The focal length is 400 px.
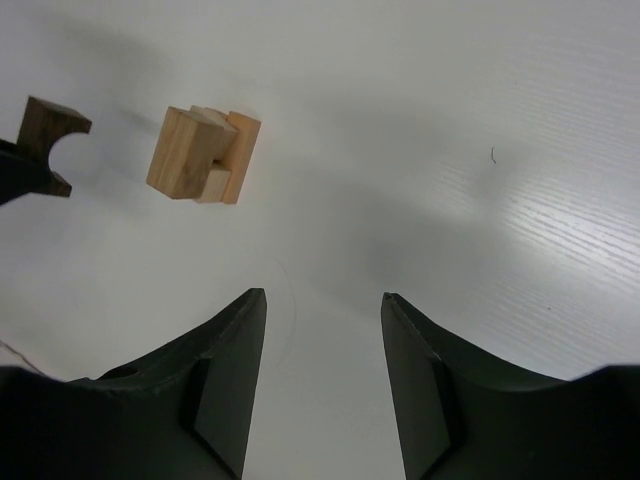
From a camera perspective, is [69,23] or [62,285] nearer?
[69,23]

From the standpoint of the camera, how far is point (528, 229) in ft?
0.86

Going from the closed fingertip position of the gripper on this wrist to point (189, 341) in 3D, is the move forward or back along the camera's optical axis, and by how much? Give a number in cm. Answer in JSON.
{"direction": "back", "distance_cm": 5.5}

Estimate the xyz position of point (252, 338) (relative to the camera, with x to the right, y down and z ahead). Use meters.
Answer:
(-0.023, 0.029, 0.123)

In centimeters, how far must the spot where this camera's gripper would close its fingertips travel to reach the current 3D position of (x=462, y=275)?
16.7

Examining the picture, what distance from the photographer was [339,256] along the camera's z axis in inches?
12.46

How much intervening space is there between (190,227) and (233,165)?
0.270ft

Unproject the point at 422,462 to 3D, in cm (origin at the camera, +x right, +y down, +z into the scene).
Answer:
(2.0, 4.7, 8.4)

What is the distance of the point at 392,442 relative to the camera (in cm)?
31.9

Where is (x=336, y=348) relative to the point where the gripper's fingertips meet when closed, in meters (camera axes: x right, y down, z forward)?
(0.010, 0.065, 0.179)

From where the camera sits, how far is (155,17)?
35.5 cm

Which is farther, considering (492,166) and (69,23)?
(69,23)

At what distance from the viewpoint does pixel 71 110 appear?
27.5cm

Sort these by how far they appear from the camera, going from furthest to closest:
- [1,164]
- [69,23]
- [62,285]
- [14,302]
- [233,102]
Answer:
[14,302]
[62,285]
[69,23]
[233,102]
[1,164]

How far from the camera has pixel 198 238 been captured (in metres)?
0.37

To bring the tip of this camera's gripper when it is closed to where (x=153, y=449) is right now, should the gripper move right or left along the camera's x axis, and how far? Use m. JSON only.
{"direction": "left", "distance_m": 0.023}

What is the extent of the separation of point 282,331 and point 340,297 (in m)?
0.07

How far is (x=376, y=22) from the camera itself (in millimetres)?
284

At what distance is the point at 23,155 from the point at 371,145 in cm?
24.1

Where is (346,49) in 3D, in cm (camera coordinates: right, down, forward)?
(1.4, -14.7, 29.4)

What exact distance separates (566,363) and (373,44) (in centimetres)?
26.2

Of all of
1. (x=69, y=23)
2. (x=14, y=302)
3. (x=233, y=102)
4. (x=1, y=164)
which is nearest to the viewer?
(x=1, y=164)

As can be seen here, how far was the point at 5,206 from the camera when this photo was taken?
1.536 ft

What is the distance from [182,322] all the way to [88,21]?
312mm

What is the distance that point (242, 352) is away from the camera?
0.11 m

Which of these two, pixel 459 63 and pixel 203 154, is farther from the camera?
pixel 203 154

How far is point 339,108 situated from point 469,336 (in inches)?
7.74
